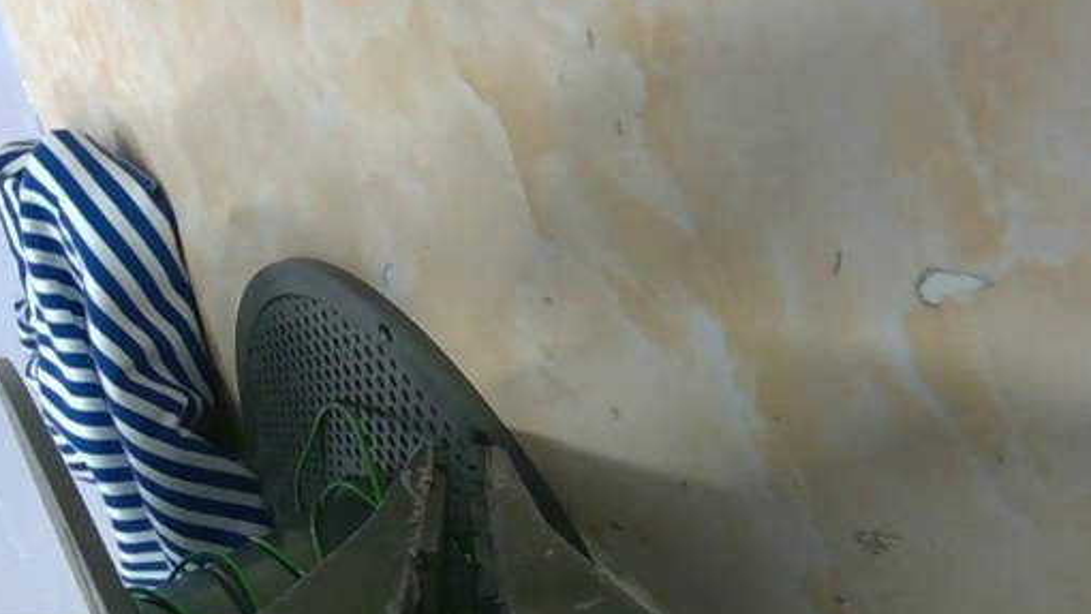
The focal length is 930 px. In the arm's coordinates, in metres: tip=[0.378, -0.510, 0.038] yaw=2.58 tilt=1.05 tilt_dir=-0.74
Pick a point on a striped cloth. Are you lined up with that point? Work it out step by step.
Striped cloth: pixel (110, 332)
Spot straight below the gripper: (516, 445)
Offset right in the image ≈ -0.158 m
Offset up in the image ≈ -0.072 m, ignoring height (the point only appears above the landing spot because of the viewpoint)
Image right, in the arm's axes = (cos(yaw), sin(yaw)) = (cos(2.58), sin(2.58)) = (-0.846, 0.533)
Image up, in the arm's axes = (-sin(yaw), cos(yaw)) = (-0.533, -0.846)
Move = offset right × image right + offset up × image up = -0.158 × (-0.846, 0.533) + (-0.072) × (-0.533, -0.846) = (0.172, -0.023) m
New position = tip + move = (0.378, -0.510) + (0.172, -0.023) = (0.550, -0.533) m
Length of the move = √(0.172² + (-0.023)²) = 0.174 m
Lined up (within 0.02 m)? 0.174 ≥ 0.02, so no
